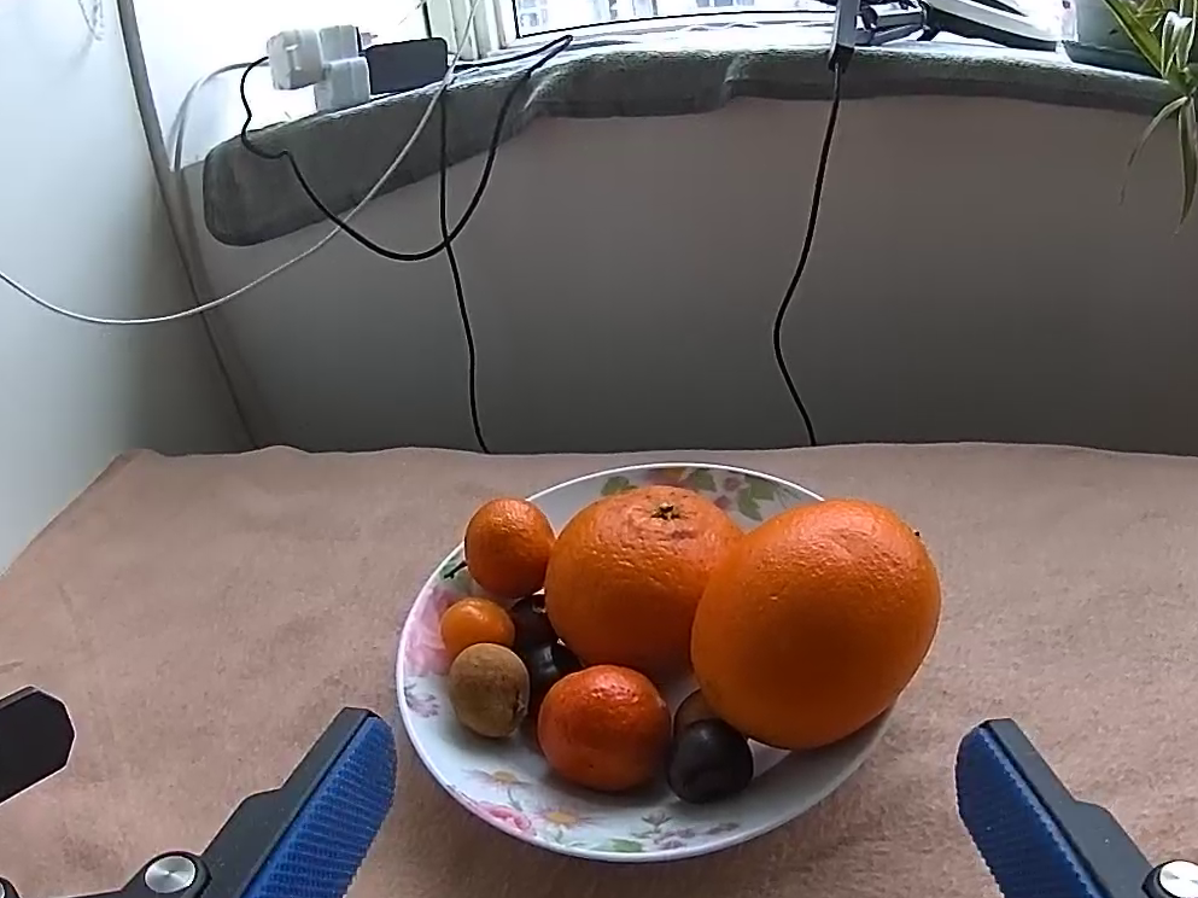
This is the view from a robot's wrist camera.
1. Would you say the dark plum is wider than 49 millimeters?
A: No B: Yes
A
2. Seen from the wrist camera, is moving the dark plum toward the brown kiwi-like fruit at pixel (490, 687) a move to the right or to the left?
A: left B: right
A
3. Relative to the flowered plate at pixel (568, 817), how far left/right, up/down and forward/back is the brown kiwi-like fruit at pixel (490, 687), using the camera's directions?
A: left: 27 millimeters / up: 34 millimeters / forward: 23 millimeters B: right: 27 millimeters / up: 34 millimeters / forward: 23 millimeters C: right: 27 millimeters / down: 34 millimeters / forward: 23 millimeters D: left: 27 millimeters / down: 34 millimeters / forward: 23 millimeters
A
